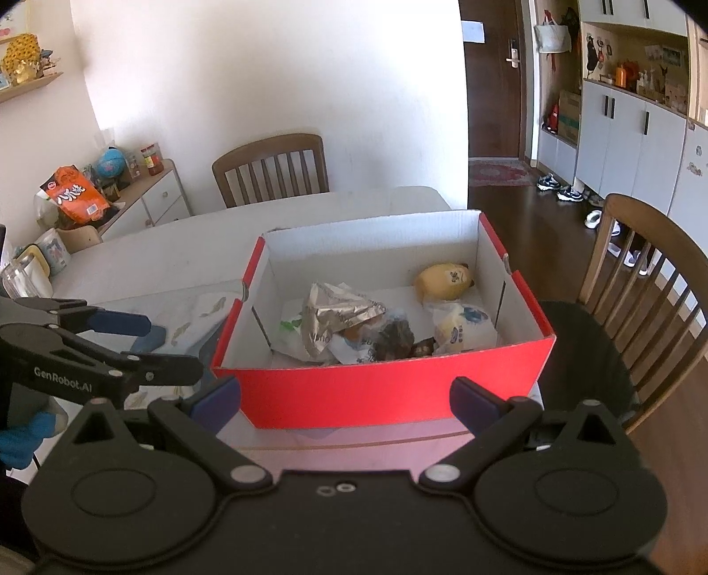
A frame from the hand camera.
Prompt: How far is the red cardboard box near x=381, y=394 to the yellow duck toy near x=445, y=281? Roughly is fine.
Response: 0.18 meters

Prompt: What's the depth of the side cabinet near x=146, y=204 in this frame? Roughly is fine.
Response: 1.08 meters

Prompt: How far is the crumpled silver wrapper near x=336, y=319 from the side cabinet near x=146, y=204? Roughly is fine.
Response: 1.14 meters

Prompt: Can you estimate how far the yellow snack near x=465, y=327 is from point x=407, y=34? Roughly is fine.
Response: 1.20 meters

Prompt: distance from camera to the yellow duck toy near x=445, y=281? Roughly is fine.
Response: 0.38 meters

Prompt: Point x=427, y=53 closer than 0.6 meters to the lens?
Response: No

